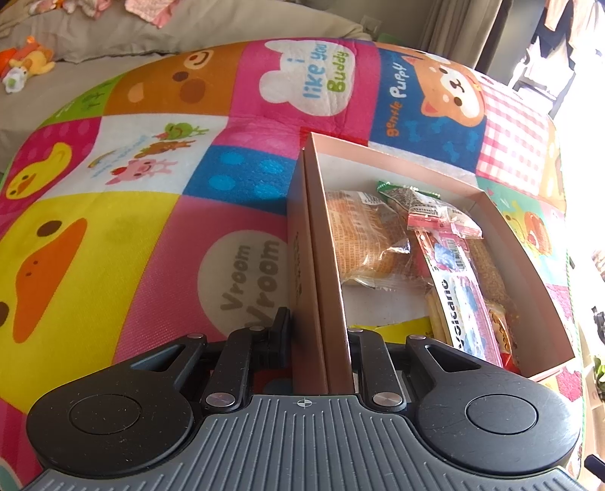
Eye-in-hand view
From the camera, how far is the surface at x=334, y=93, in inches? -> 13.5 inches
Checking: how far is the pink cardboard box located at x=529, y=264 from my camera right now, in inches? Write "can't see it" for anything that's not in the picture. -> 7.0 inches
